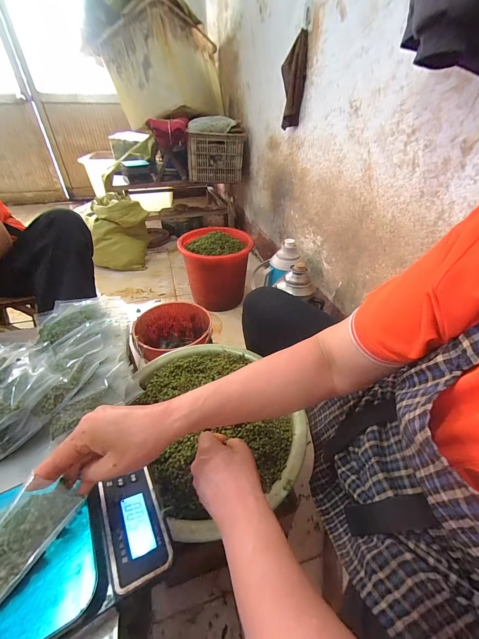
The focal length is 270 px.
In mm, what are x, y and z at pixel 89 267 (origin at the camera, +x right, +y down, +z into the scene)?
(-460, -160, 820)

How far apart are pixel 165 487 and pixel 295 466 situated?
0.707 ft

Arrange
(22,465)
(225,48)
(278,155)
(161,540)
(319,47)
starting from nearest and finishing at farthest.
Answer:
(161,540), (22,465), (319,47), (278,155), (225,48)

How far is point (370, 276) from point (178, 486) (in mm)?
822

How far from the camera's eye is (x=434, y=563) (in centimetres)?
28.7

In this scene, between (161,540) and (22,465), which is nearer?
(161,540)

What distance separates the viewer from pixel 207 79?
6.844 feet

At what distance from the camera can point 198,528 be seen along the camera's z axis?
386mm

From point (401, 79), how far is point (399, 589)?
1.000 meters

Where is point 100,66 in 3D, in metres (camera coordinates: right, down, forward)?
(-1.040, -1.889, 1.993)

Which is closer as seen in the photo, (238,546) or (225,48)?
(238,546)

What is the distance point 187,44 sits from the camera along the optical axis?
1.699 meters

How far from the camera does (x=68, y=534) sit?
27.3 cm

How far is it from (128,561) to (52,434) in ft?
0.698

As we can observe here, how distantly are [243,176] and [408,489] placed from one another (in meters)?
1.960

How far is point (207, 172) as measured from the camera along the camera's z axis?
1.780m

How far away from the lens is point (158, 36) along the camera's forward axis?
146.9 centimetres

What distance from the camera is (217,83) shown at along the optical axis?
2.236 m

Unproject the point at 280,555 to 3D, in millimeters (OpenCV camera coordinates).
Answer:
(35, 205, 232)

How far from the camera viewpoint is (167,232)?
7.727 ft

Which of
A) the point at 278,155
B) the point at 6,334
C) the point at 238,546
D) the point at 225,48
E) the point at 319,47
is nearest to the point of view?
the point at 238,546

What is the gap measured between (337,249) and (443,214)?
0.422 meters

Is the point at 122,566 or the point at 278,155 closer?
the point at 122,566
